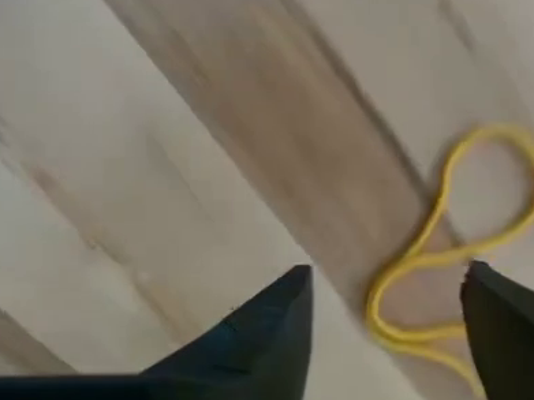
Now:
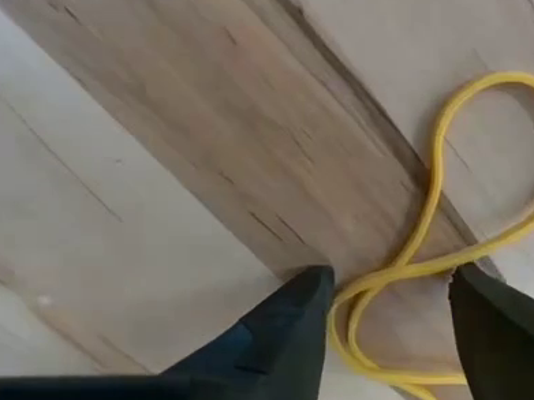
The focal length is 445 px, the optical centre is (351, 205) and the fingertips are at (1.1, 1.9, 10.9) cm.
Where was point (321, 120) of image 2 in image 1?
[360, 153]
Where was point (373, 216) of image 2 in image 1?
[391, 222]
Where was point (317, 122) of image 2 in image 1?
[357, 154]
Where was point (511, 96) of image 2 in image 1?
[500, 145]
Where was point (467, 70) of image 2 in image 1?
[470, 124]
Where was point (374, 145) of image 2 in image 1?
[395, 172]
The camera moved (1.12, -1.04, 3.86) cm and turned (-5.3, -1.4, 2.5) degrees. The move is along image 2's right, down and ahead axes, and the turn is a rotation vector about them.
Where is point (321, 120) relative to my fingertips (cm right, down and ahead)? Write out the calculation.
Match in image 1: (360, 153)
Lens distortion: small
With the camera's turn undone = (360, 153) rotated by (5.3, 1.4, -2.5) degrees = (368, 110)
Parallax in x = 368 - 321 = 47 px
Pixels from centre = 368 - 351 = 17 px
Depth = (focal length × move right - pixels from centre × move ahead) / parallax = (445 × 1.12 - 17 × 3.86) / 47 = (498.4 - 65.62) / 47 = 432.78 / 47 = 9.2 cm
Right of the camera = (x - centre x) × depth / focal length = (321 - 351) × 9.2 / 445 = -0.6 cm
Down from the camera = (y - centre y) × depth / focal length = (120 - 205) × 9.2 / 445 = -1.8 cm
Offset = (right, down, depth) - fingertips = (-0.6, -1.8, 9.2) - (1.1, 1.9, 10.9) = (-1.7, -3.7, -1.7) cm
If I closed now, would that point be between the fingertips? no
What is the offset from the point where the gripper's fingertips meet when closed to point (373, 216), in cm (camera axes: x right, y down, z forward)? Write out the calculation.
Match in image 1: (391, 222)
Lens distortion: small
With the camera's turn undone = (391, 222) rotated by (5.3, 1.4, -2.5) degrees = (402, 179)
Parallax in y = 179 - 216 = -37 px
Pixels from centre = 179 - 205 = -26 px
Depth = (focal length × move down - pixels from centre × move ahead) / parallax = (445 × (-1.04) - (-26) × 3.86) / (-37) = (-462.8 - (-100.36)) / (-37) = -362.44 / (-37) = 9.8 cm
Right of the camera = (x - centre x) × depth / focal length = (373 - 351) × 9.8 / 445 = 0.5 cm
Down from the camera = (y - centre y) × depth / focal length = (216 - 205) × 9.8 / 445 = 0.2 cm
Offset = (right, down, depth) - fingertips = (0.5, 0.2, 9.8) - (1.1, 1.9, 10.9) = (-0.6, -1.7, -1.1) cm
If I closed now, would that point be between the fingertips? no
